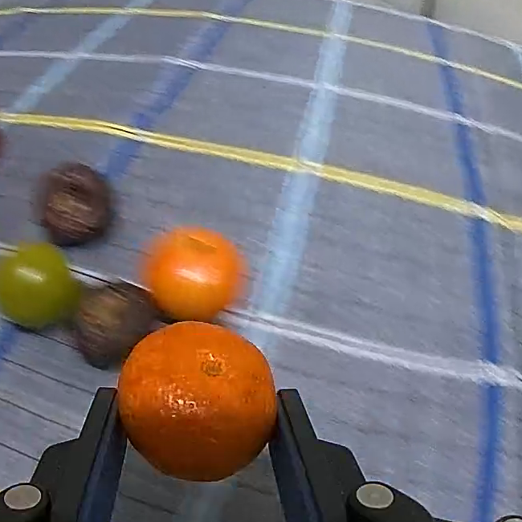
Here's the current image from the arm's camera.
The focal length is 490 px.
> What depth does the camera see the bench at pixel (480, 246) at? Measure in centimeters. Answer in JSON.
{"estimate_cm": 23.4}
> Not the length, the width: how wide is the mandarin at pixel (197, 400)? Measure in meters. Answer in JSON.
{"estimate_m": 0.035}
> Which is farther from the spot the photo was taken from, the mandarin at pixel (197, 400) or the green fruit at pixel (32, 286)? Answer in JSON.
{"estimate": "green fruit"}
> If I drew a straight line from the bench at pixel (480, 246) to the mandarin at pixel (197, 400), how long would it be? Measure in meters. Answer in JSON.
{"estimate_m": 0.208}
